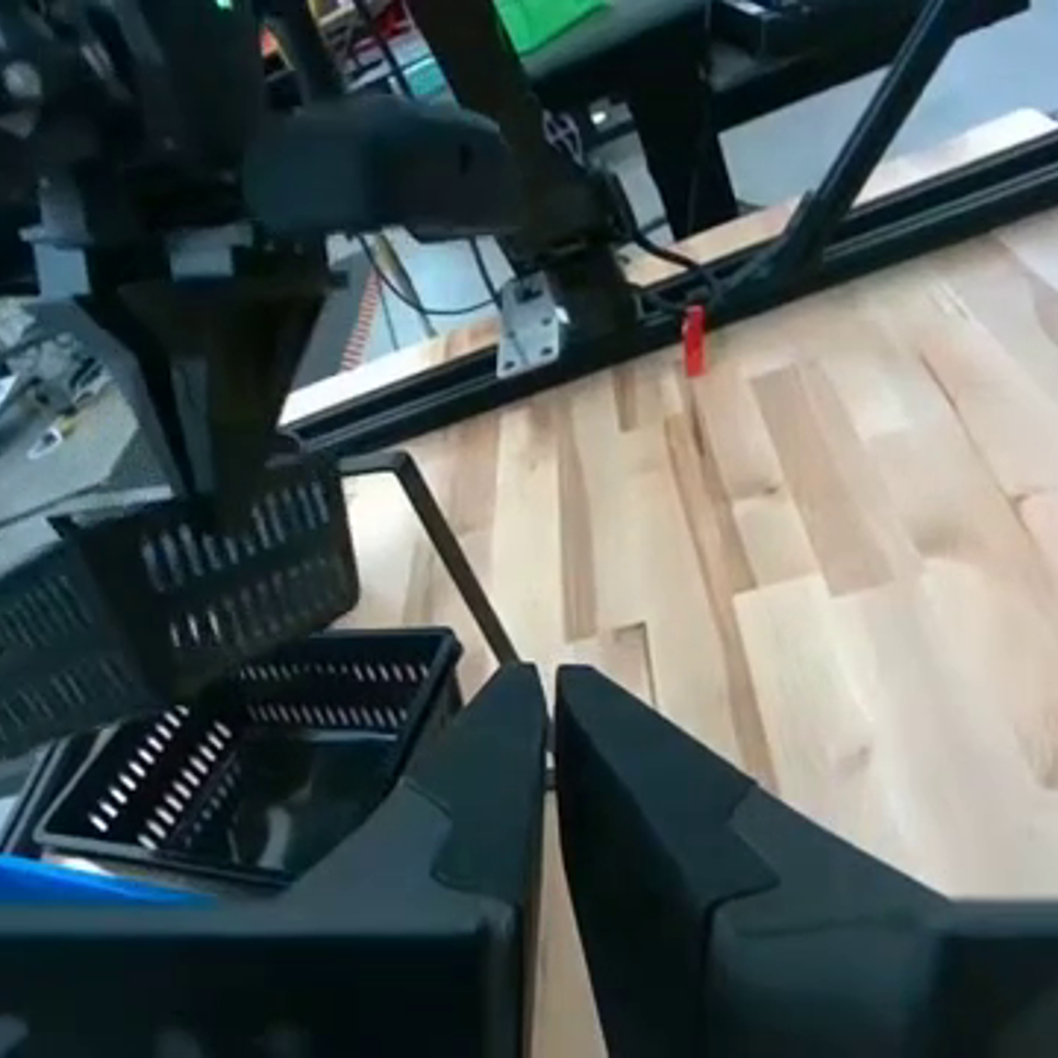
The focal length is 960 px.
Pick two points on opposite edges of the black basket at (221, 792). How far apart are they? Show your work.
True size ≈ 15.3 cm
Edges: (96, 857), (455, 682)
Size in pixels = √((455 - 96)² + (857 - 682)²) = 399 px
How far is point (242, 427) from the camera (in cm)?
26.6
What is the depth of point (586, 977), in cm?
35.4
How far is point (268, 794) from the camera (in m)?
0.446
